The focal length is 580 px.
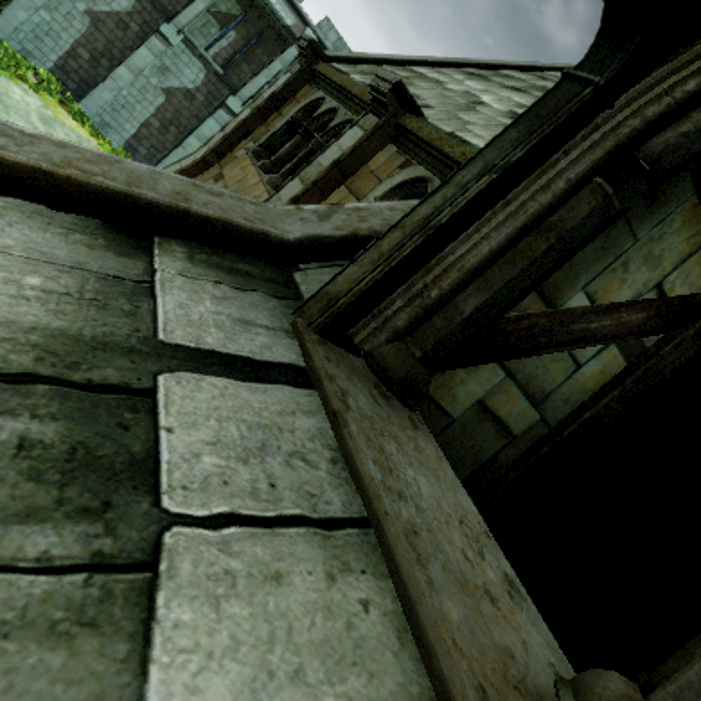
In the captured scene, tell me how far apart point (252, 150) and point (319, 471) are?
10440 mm

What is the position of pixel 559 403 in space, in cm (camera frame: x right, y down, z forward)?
(145, 35, 385)

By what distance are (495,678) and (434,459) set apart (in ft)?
3.57

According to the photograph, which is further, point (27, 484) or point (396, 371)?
point (396, 371)

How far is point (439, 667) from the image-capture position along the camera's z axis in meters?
1.51

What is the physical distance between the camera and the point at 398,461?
7.58ft

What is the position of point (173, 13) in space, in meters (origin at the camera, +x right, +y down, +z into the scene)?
(-7.25, -14.09, 23.79)

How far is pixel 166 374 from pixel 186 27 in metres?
26.2

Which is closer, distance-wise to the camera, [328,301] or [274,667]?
[274,667]

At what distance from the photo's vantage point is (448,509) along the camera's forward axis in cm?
227

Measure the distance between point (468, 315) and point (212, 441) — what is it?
54.2 inches

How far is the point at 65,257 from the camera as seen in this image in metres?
2.65

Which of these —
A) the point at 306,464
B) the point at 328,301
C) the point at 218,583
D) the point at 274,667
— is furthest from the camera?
the point at 328,301

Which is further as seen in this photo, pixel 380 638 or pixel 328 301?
pixel 328 301

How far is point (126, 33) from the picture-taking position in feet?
77.5

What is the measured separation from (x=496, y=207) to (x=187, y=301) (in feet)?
5.05

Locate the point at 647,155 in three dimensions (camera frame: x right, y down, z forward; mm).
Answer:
(1426, -935, 2548)

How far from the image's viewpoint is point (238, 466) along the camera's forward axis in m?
1.92

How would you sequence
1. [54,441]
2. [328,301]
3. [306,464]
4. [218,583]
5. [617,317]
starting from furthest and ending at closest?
[617,317], [328,301], [306,464], [54,441], [218,583]

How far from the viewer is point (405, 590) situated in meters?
1.69

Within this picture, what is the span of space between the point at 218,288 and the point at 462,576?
1798mm

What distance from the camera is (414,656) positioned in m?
1.56

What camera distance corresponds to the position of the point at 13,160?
2834mm
